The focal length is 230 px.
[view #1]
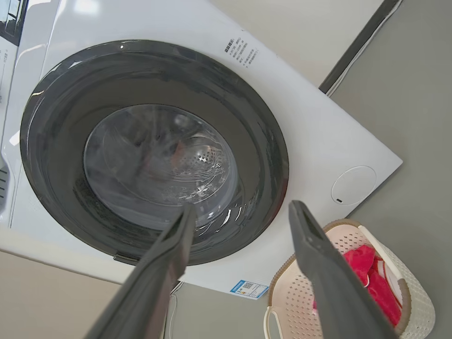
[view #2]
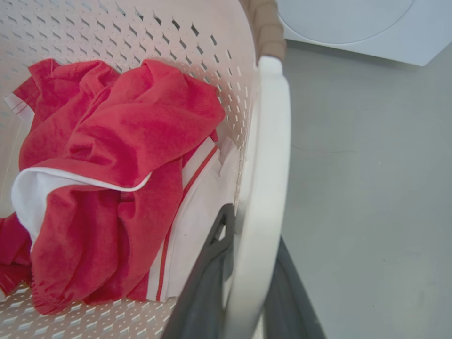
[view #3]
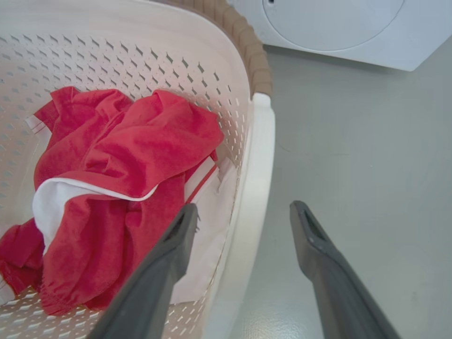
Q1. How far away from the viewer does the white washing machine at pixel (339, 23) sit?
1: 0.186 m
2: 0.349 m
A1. 1: 0.186 m

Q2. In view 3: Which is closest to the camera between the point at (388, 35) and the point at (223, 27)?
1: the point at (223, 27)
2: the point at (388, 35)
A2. 1: the point at (223, 27)

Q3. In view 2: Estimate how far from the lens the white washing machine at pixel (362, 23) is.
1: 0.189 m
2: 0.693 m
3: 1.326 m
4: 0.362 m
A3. 1: 0.189 m

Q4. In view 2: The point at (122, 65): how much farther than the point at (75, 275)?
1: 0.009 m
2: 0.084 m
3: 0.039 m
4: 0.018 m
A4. 3: 0.039 m

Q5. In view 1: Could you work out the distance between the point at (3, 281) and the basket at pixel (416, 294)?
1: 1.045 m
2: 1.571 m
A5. 2: 1.571 m

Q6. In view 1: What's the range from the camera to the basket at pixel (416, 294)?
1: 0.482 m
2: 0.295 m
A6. 2: 0.295 m

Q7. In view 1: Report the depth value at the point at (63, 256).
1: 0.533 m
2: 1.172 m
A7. 2: 1.172 m

